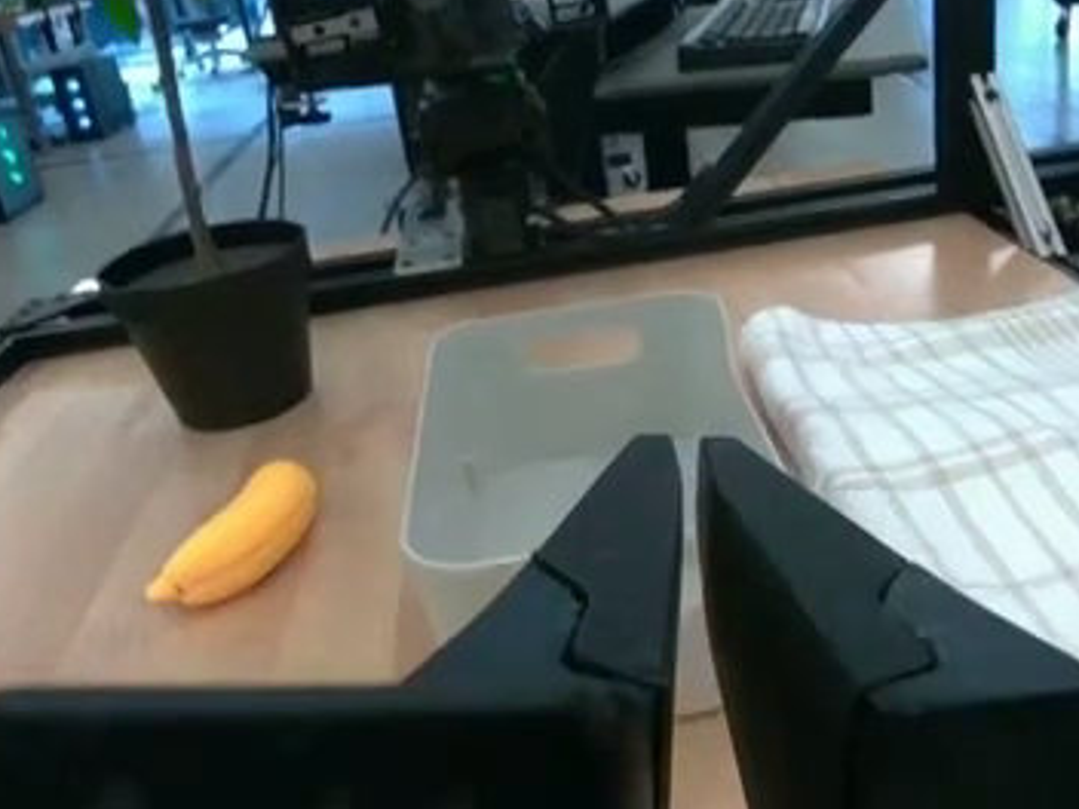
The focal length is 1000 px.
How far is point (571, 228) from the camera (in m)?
0.752
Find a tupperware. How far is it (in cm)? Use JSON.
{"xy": [531, 418], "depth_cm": 48.6}
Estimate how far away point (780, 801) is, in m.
0.077
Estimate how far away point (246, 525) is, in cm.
43.9
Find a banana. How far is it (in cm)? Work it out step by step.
Location: (237, 534)
Endpoints: (177, 606), (312, 472)
Span in pixels = √((312 − 177)² + (606 − 472)²) = 190 px
True span ≈ 8.3 cm
Depth = focal length × true span / span in pixels = 1000 × 8.3 / 190 = 43.7 cm
